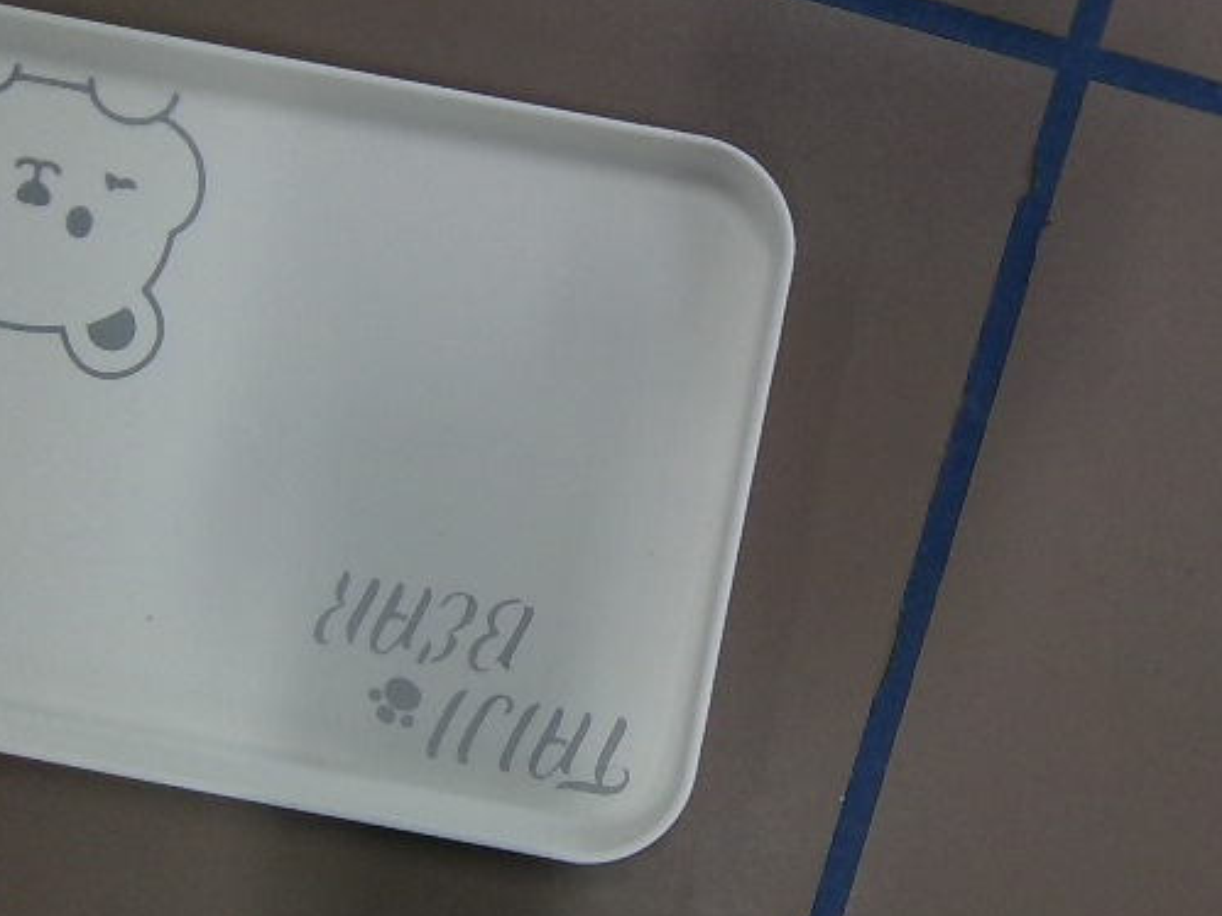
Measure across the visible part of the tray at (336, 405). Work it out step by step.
Real span ≈ 22.6 cm
Edges: (226, 793), (361, 74)
Span in the image = √((361 − 226)² + (793 − 74)²) = 732 px
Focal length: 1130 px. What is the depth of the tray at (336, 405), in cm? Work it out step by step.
Distance from the camera = focal length × real span / span in the image = 1130 × 22.6 / 732 = 34.9 cm
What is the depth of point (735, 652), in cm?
35.5
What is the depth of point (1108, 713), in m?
0.356
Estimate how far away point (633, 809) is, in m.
0.354
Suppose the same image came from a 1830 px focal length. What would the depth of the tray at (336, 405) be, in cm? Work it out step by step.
Distance from the camera = focal length × real span / span in the image = 1830 × 22.6 / 732 = 56.5 cm
